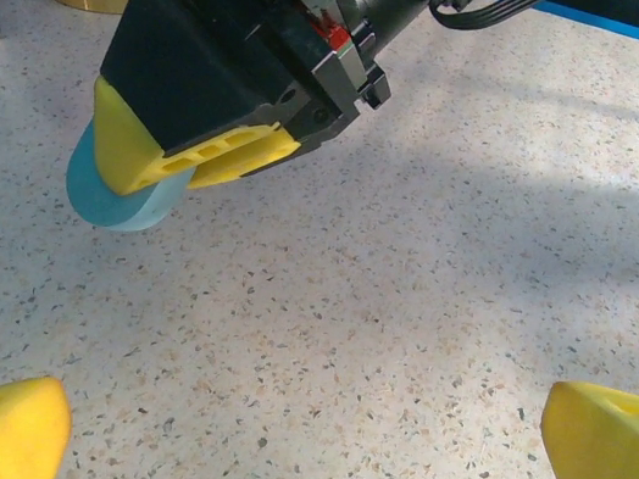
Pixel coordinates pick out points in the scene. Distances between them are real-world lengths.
distance between the spot at (234, 248) and the spot at (553, 115): 281 mm
distance between the spot at (24, 62) and the spot at (407, 382): 332 mm
distance between the spot at (239, 83) and the spot at (4, 60): 288 mm
measured depth of the spot at (112, 308): 209 mm
the spot at (239, 83) depth estimate: 135 mm
the spot at (234, 248) observed depth: 242 mm
the spot at (4, 60) camera distance: 323 mm
